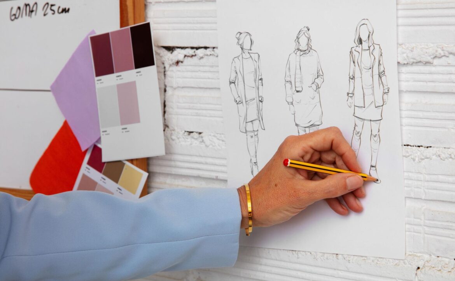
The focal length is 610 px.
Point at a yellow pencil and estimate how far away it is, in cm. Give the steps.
Position in the image: (323, 169)
Edge pixels: (283, 161), (377, 179)
Span in pixels = √((377 − 283)² + (179 − 161)²) = 96 px
True span ≈ 12.2 cm
Distance = focal length × true span / span in pixels = 610 × 12.2 / 96 = 77.5 cm
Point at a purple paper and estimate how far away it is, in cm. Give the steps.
Position in the image: (78, 95)
Edge pixels: (83, 149), (87, 35)
Span in pixels = √((87 − 83)² + (149 − 35)²) = 114 px
True span ≈ 18.5 cm
Distance = focal length × true span / span in pixels = 610 × 18.5 / 114 = 99.0 cm
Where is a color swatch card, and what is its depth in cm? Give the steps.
Position in the image: (128, 93)
Edge pixels: (121, 29), (133, 157)
Span in pixels = √((133 − 121)² + (157 − 29)²) = 129 px
True span ≈ 19.8 cm
Distance = focal length × true span / span in pixels = 610 × 19.8 / 129 = 93.6 cm
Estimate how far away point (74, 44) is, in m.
0.98
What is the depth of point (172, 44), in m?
0.92
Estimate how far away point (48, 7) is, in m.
1.00
